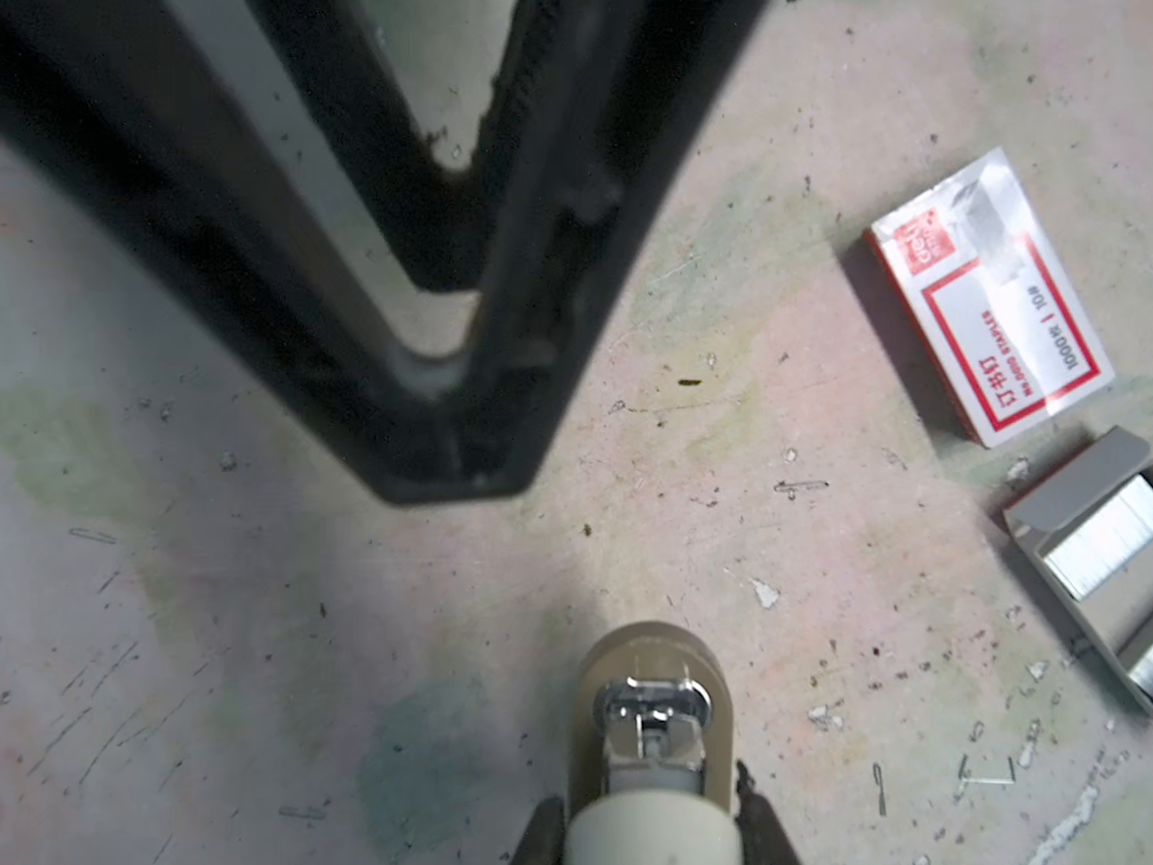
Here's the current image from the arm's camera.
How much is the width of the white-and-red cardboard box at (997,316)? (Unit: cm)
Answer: A grasp on the white-and-red cardboard box at (997,316) requires a jaw opening of about 3cm.
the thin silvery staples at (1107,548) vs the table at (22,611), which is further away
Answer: Between the thin silvery staples at (1107,548) and the table at (22,611), the more distant from the lens is the table.
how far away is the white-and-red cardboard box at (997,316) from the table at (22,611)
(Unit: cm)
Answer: The segment joining the table at (22,611) and the white-and-red cardboard box at (997,316) has a length of 25cm.
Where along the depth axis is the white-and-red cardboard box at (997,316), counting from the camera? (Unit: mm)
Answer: Along the camera's viewing axis, the white-and-red cardboard box at (997,316) is 141mm out.
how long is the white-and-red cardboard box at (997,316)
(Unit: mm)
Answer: In real life, the white-and-red cardboard box at (997,316) is about 51mm long.
